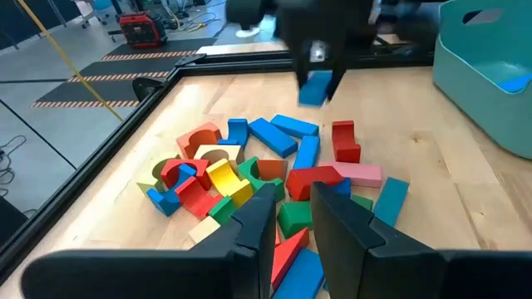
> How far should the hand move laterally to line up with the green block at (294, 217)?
1.7 centimeters right.
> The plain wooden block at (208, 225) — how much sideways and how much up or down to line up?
7.3 centimeters left, 11.1 centimeters down.
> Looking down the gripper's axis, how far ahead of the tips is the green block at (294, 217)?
14.6 centimeters.
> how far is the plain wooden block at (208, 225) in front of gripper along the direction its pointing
14.0 centimeters.
